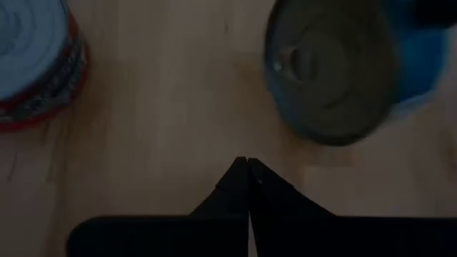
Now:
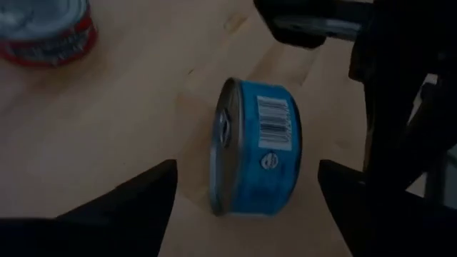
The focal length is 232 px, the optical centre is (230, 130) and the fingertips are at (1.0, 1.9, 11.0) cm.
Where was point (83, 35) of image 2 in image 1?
[76, 63]
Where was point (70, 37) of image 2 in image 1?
[63, 68]
